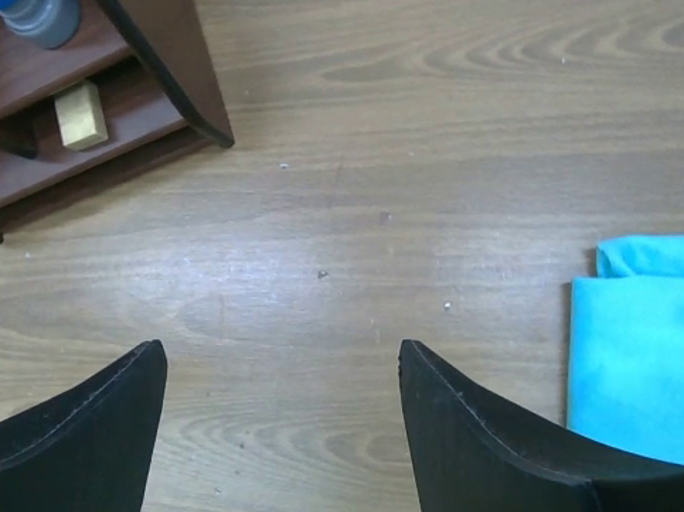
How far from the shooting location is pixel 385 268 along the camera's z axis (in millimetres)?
308

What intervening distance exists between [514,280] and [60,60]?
0.253 m

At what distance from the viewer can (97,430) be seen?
0.311 feet

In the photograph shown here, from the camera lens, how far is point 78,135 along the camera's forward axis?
292 millimetres

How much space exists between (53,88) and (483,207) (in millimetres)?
227

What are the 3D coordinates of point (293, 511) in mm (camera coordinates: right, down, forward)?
(-27, 142, 301)

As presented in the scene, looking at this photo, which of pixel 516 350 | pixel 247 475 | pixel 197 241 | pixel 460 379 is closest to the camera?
pixel 460 379

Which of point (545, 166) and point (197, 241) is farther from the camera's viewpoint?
point (197, 241)

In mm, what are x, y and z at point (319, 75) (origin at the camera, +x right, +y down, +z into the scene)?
(-14, -105, 330)

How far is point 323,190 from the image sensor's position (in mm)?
321

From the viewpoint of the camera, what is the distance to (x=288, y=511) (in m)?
0.302

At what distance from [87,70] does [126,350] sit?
16.5cm

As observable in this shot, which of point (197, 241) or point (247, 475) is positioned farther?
point (197, 241)

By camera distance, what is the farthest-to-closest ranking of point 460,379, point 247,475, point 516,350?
point 247,475 → point 516,350 → point 460,379

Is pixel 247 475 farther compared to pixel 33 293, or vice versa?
pixel 33 293

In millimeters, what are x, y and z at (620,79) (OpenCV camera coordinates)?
(141, -89, 295)

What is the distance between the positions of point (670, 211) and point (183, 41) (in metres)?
0.267

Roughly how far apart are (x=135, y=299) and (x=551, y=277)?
24.0 centimetres

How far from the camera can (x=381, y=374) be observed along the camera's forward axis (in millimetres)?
301

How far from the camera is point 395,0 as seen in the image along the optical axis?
12.82 inches

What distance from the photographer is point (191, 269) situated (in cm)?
33.1

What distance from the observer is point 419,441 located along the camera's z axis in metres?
0.122

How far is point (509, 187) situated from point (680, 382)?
121 millimetres
